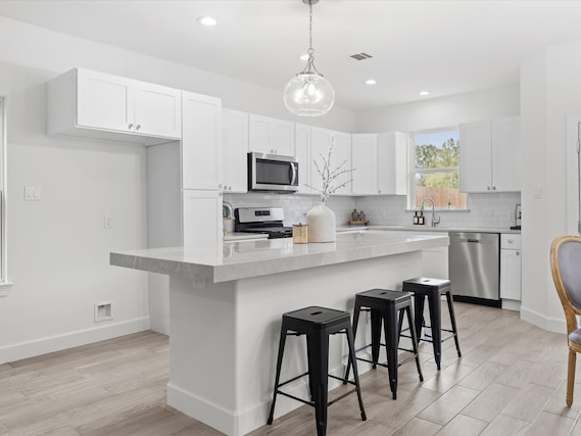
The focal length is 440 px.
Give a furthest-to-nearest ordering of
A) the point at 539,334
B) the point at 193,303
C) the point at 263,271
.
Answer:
the point at 539,334 > the point at 193,303 > the point at 263,271

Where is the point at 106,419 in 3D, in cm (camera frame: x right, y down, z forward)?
(-104, 114, 253)

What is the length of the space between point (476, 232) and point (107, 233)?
4.08 m

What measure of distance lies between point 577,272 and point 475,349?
4.11 ft

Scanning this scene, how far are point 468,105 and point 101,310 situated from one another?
16.7ft

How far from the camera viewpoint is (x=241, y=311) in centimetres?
232

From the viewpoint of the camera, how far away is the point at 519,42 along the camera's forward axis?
13.3 feet

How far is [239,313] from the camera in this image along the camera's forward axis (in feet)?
7.57

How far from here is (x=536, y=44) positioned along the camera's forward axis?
4099 millimetres

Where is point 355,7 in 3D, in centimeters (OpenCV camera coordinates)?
(50, -162, 337)

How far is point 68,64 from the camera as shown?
12.9 feet

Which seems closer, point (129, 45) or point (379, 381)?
point (379, 381)

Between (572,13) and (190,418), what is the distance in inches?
160

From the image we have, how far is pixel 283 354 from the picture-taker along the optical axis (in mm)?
2503

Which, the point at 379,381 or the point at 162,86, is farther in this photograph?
the point at 162,86

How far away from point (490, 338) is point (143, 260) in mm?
3173

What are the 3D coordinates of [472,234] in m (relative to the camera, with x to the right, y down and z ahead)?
(2.20, 0.20, 5.26)

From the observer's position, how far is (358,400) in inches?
95.5

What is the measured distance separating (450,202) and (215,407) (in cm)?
477

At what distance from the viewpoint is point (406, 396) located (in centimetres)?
271

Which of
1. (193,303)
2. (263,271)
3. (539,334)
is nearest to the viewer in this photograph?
(263,271)

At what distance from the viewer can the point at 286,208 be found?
19.3 ft

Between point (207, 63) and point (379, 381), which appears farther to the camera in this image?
point (207, 63)
